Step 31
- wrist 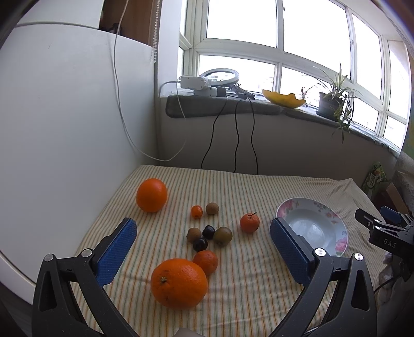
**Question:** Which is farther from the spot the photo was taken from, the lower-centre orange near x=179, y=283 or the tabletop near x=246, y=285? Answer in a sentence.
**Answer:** Of the pair the lower-centre orange near x=179, y=283 and the tabletop near x=246, y=285, the one farther out is the tabletop.

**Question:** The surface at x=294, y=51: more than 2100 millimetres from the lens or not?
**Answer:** Nope

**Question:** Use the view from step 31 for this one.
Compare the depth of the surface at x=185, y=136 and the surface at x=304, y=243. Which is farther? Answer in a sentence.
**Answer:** Between the surface at x=185, y=136 and the surface at x=304, y=243, the one lying at greater depth is the surface at x=185, y=136.

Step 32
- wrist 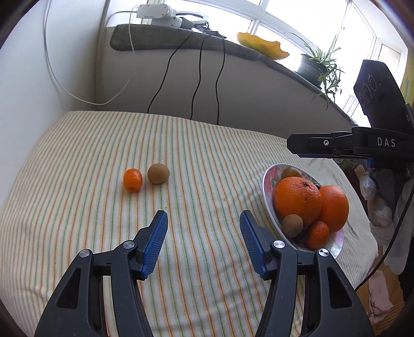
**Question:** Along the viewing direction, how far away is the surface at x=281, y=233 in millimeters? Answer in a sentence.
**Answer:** As far as I can tell, the surface at x=281, y=233 is 146 millimetres from the camera.

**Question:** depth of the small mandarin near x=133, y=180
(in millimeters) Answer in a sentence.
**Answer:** The scene depth at the small mandarin near x=133, y=180 is 165 millimetres.

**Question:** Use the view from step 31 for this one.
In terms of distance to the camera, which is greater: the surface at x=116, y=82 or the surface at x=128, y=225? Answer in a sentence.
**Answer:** Comparing the surface at x=128, y=225 and the surface at x=116, y=82, the more distant object is the surface at x=116, y=82.

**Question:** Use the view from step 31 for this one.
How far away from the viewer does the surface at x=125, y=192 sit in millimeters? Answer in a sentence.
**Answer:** The camera sees the surface at x=125, y=192 at a depth of 357 millimetres.

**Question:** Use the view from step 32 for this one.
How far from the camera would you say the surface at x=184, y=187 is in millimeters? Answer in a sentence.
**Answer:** The surface at x=184, y=187 lies at roughly 199 millimetres from the camera.

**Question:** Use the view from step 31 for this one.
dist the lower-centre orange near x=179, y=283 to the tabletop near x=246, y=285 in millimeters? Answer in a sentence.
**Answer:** Measured in 3D, the distance from the lower-centre orange near x=179, y=283 to the tabletop near x=246, y=285 is 108 millimetres.

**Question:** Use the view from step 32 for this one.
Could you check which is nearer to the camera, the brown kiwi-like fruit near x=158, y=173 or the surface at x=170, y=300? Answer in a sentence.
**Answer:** Out of the brown kiwi-like fruit near x=158, y=173 and the surface at x=170, y=300, closest to the camera is the surface at x=170, y=300.

